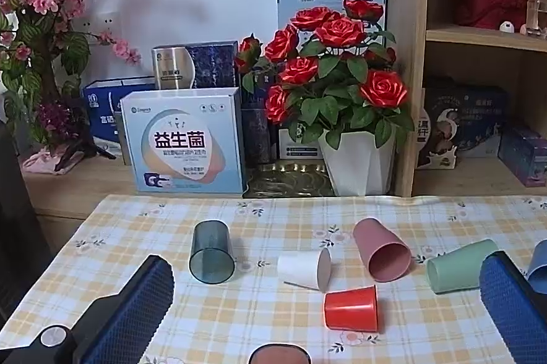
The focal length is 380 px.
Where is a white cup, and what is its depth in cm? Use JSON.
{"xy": [304, 267], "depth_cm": 51.4}
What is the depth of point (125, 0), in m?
0.943
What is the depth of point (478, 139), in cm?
100.9
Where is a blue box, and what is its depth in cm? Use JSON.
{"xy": [184, 136], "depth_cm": 79.5}
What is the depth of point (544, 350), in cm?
7.0
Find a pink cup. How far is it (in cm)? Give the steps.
Pixel: (387, 259)
Endpoints: (362, 219), (399, 277)
Size in the image = √((399 − 362)² + (277 − 219)²) = 69 px
Actual size ≈ 11.0 cm
Distance from the camera = focal length × actual size ÷ size in the image = 380 × 11.0 ÷ 69 = 60.6 cm
